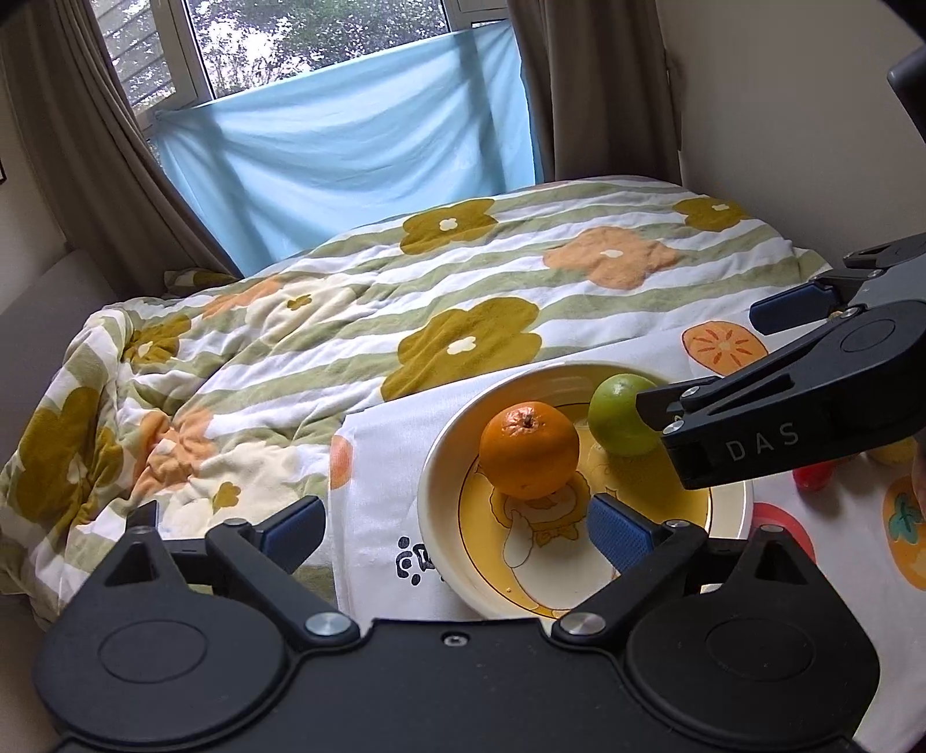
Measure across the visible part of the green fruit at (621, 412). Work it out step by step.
Real size ≈ 5.1 cm
Edges: (619, 374), (625, 456)
Size in the image = √((625 - 619)² + (456 - 374)²) = 82 px
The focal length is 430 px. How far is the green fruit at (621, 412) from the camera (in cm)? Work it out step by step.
Depth = focal length · real size / size in the image = 430 · 5.1 / 82 = 26.7 cm
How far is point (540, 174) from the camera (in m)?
1.395
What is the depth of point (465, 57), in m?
1.125
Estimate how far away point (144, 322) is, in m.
1.021
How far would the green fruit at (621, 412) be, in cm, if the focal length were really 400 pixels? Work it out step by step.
Depth = focal length · real size / size in the image = 400 · 5.1 / 82 = 24.9 cm
